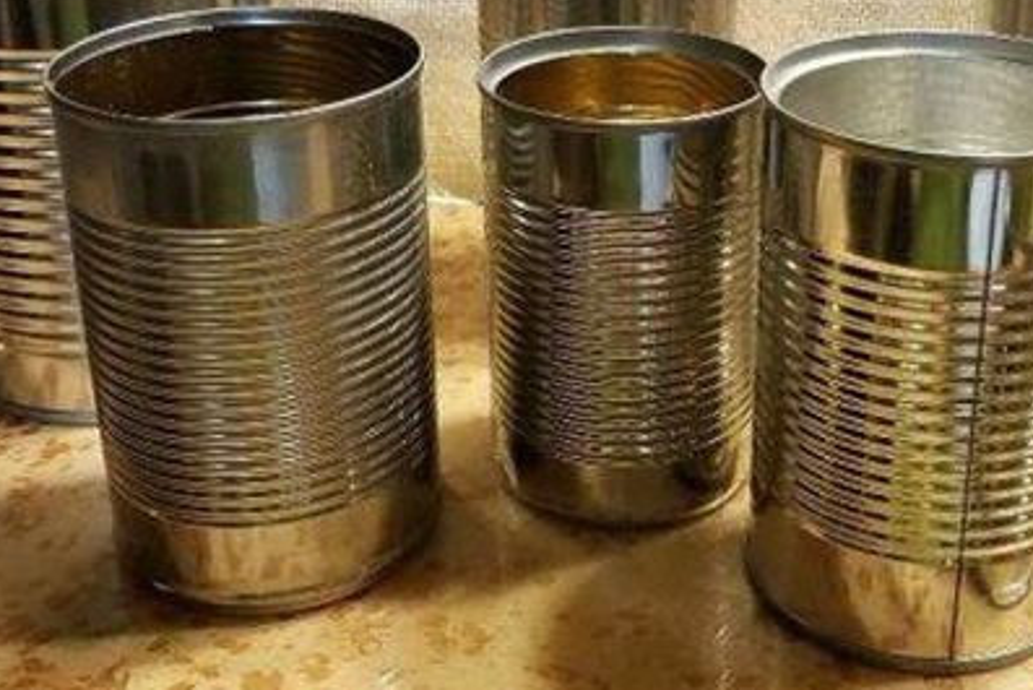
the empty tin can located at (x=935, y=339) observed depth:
47 centimetres.
